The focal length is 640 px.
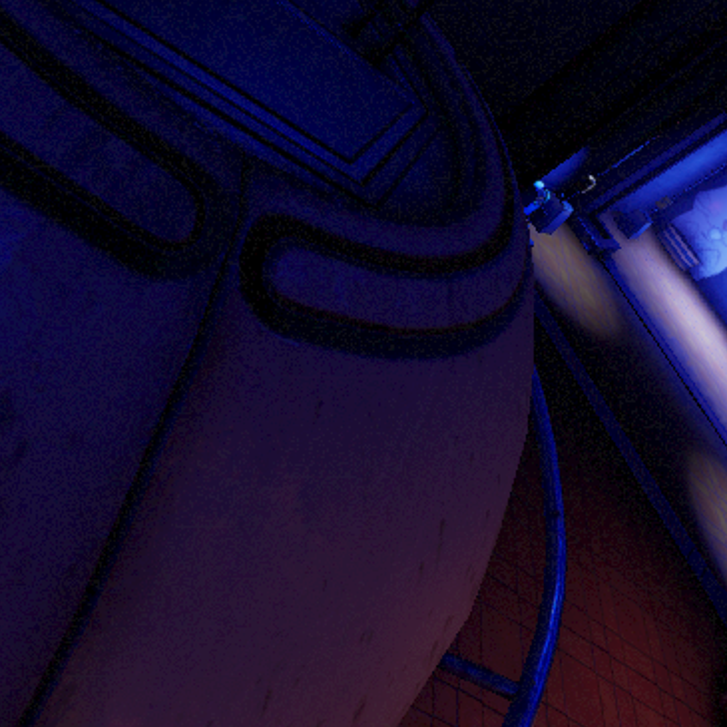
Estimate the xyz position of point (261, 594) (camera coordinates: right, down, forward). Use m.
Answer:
(-0.31, 0.66, 1.97)

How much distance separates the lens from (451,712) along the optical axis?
8.57 meters

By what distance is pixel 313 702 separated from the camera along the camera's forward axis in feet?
7.71

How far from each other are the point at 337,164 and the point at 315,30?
1053 mm

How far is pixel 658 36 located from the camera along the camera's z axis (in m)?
13.0

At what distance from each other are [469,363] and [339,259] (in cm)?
82

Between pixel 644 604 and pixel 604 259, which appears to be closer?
pixel 644 604

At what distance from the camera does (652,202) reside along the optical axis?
99.2 feet

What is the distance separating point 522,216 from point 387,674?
2.36m

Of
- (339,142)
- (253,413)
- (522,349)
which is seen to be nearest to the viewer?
(253,413)

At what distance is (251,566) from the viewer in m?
1.93

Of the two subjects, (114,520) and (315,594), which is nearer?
(114,520)

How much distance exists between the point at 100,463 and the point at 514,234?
2.31m

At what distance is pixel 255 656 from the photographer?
2030 mm

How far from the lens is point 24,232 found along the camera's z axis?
1417mm

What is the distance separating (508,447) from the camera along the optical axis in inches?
126

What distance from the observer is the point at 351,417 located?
6.80 ft

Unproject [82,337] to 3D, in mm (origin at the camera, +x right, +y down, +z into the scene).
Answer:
(-692, -67, 1515)

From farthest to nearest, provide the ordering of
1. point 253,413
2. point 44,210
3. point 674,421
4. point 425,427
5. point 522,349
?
point 674,421 → point 522,349 → point 425,427 → point 253,413 → point 44,210

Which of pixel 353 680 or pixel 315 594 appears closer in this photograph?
pixel 315 594

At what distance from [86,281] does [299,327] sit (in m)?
0.63

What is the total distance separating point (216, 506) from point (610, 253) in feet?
81.0

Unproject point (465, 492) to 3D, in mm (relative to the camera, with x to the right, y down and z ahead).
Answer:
(400, 505, 2748)
